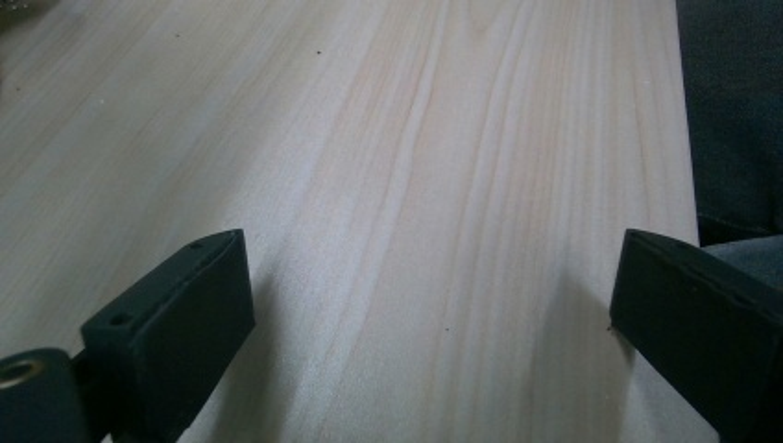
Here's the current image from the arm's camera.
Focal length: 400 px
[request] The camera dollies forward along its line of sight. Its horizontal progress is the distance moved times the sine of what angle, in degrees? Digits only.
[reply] 27
